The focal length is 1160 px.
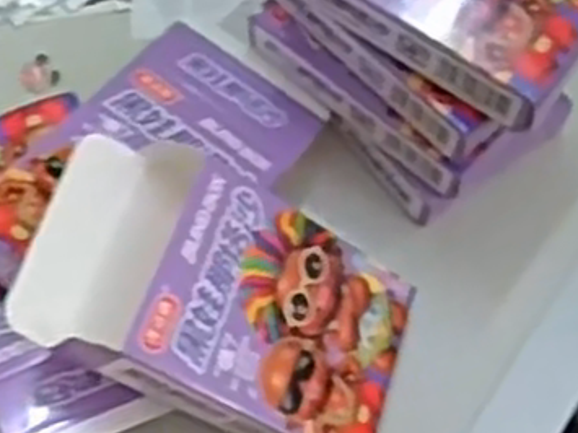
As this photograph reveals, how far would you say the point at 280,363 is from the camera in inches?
13.68

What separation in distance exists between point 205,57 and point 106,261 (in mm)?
94

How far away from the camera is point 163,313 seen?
329mm

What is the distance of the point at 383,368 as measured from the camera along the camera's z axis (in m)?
0.369

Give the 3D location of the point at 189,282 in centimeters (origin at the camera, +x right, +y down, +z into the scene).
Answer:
(-2.9, 1.9, 33.5)

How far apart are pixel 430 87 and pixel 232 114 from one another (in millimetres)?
73

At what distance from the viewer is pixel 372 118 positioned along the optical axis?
15.22 inches

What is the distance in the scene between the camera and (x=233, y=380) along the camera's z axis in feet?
1.113

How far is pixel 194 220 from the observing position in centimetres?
33.8

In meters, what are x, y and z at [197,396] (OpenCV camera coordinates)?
(-0.027, 0.052, 0.335)

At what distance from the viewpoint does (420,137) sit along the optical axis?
14.80 inches

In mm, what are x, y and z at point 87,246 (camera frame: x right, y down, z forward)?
(-60, 9, 341)

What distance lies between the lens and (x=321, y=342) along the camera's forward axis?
35.5 centimetres

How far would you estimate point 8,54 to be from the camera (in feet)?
1.423
